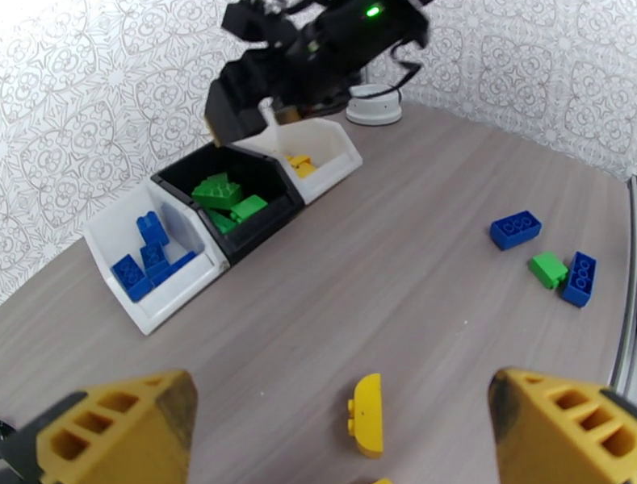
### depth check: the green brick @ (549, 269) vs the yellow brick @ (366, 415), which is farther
The green brick is further.

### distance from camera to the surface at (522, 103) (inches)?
Depth: 22.4in.

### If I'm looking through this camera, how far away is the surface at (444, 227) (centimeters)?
Maybe 39.0cm.

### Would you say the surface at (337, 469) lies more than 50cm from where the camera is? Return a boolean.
False

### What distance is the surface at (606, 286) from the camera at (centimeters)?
I'd say 27.9cm.

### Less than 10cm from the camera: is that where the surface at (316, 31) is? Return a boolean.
False

